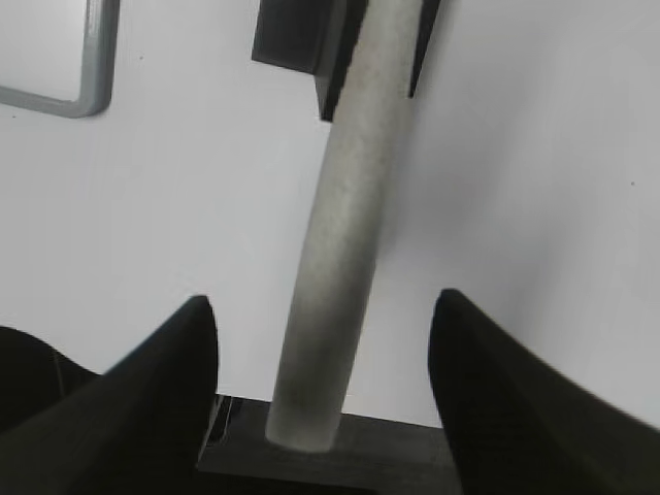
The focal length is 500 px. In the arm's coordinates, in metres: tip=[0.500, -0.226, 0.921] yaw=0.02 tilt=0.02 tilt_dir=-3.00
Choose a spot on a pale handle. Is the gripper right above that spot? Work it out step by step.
Pale handle: at (345, 228)
Going straight down, the gripper lands at: (327, 334)
Offset right in the picture: about 0.005 m
Offset up in the picture: about 0.027 m
Picture right, in the arm's axes = (cos(yaw), sin(yaw)) = (cos(0.02), sin(0.02)) = (1.000, 0.020)
Picture up, in the arm's axes = (-sin(yaw), cos(yaw)) = (-0.020, 1.000)
Move = offset right * picture right + offset up * picture up = 0.005 * (1.000, 0.020) + 0.027 * (-0.020, 1.000) = (0.004, 0.027) m
New position = tip + move = (0.500, -0.226) + (0.004, 0.027) = (0.504, -0.199) m
Length of the move = sqrt(0.004^2 + 0.027^2) = 0.027 m
Lined up (within 0.02 m)? 0.027 >= 0.02, so no
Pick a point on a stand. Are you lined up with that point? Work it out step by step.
Stand: at (300, 31)
Going straight down, the gripper lands at: (327, 334)
Offset right in the picture: about -0.012 m
Offset up in the picture: about 0.059 m
Picture right, in the arm's axes = (cos(yaw), sin(yaw)) = (cos(0.02), sin(0.02)) = (1.000, 0.020)
Picture up, in the arm's axes = (-sin(yaw), cos(yaw)) = (-0.020, 1.000)
Move = offset right * picture right + offset up * picture up = -0.012 * (1.000, 0.020) + 0.059 * (-0.020, 1.000) = (-0.013, 0.059) m
New position = tip + move = (0.500, -0.226) + (-0.013, 0.059) = (0.487, -0.167) m
Length of the move = sqrt((-0.013)^2 + 0.059^2) = 0.060 m
Lined up (within 0.02 m)? 0.060 >= 0.02, so no
